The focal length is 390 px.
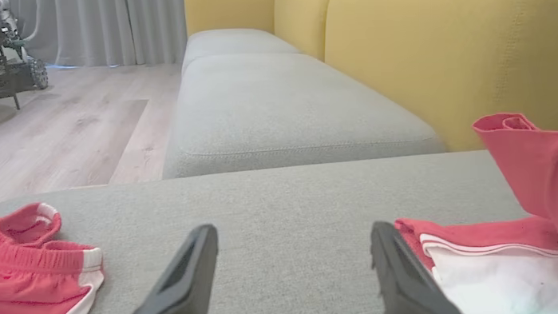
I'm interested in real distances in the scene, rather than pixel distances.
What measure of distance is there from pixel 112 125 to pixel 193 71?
823 mm

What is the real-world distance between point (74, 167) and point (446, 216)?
1.442 metres

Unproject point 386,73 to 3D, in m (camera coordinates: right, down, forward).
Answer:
(0.299, -0.234, 1.096)

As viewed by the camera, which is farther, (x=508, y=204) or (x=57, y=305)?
(x=508, y=204)

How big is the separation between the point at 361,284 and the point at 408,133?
0.529 m

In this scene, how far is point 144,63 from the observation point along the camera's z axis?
11.771ft

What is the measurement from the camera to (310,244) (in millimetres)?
360

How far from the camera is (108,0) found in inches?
134.16

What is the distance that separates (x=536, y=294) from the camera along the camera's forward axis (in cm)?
27.4

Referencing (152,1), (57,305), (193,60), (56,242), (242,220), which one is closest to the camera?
(57,305)

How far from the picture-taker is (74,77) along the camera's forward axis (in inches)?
120.25

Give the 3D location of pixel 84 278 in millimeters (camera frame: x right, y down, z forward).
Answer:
(-153, 95, 305)

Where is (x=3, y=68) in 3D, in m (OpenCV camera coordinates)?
(-1.737, -0.559, 2.488)

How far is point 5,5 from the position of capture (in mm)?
2500

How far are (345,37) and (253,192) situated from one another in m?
1.097

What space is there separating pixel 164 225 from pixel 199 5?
8.494ft

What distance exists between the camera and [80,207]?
0.459m

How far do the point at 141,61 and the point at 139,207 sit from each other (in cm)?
350.3

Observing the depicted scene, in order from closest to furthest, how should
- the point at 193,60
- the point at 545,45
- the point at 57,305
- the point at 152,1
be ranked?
the point at 57,305 < the point at 545,45 < the point at 193,60 < the point at 152,1

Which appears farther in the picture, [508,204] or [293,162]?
[293,162]

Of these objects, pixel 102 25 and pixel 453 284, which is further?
pixel 102 25

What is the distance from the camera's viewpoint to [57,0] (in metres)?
3.341

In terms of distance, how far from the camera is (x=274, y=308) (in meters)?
0.292
